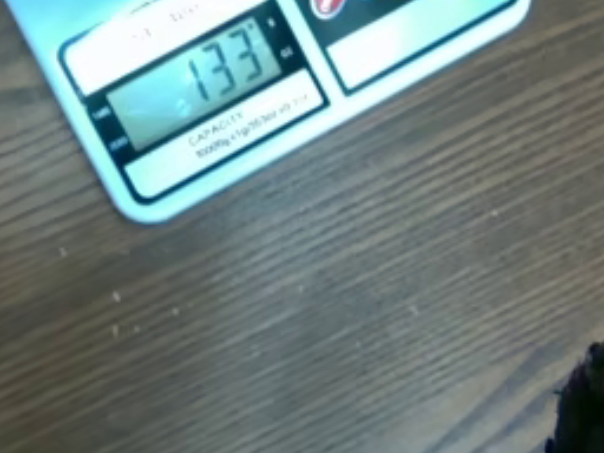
Query: I need the width of the display near [222, 67]. Report lengths in cm. Digits only.
Result: 2.0
Query: What's the end-to-end length of the display near [222, 67], in cm? Digits only.
Result: 5.1
